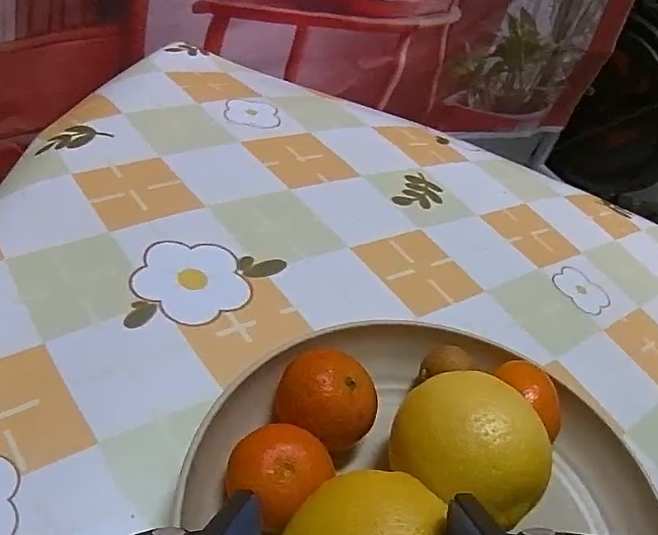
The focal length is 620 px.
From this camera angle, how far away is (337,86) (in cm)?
89.4

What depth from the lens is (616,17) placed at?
3.779 ft

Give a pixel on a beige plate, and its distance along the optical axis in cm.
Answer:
[610, 487], 23.7 cm

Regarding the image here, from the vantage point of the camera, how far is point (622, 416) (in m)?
0.295

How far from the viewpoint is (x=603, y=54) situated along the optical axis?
1.218 metres

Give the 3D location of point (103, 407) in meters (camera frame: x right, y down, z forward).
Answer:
(-0.087, 0.052, 0.223)

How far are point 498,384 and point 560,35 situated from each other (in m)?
1.098

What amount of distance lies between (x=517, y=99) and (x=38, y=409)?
1.149m

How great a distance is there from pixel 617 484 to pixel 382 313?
13.8cm

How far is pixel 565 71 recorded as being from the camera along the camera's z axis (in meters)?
1.194

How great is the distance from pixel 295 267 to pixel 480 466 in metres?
0.155

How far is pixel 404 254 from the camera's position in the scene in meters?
0.344

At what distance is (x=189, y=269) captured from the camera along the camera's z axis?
11.42 inches

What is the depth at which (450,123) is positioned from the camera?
3.671ft

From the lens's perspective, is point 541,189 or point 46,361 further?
point 541,189

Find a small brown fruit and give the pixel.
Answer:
[445, 360]

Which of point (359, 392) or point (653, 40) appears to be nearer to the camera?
point (359, 392)

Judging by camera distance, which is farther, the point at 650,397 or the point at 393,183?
the point at 393,183

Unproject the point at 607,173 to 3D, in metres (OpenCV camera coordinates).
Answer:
(0.674, -0.248, 1.397)
